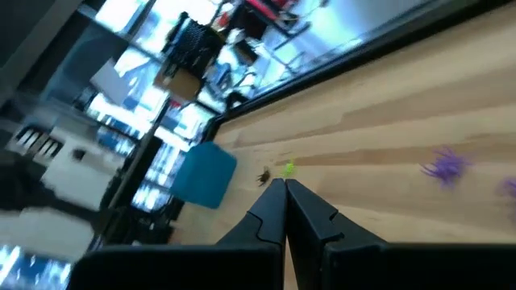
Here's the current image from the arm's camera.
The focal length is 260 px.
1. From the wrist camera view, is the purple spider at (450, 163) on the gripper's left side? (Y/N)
N
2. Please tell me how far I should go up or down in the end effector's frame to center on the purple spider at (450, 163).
1.0 inches down
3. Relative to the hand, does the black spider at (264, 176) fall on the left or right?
Left
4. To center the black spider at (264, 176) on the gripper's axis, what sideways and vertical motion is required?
0.4 inches left, 5.4 inches down
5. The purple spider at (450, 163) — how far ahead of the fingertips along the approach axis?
Approx. 3.2 inches
